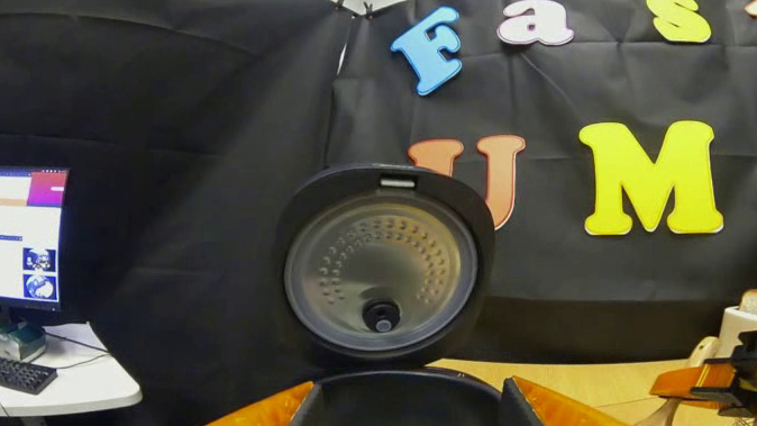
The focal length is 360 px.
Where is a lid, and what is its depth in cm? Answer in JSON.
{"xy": [386, 225], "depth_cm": 31.6}
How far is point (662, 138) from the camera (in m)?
0.612
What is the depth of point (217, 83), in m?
0.765
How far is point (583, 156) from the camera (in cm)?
71.7
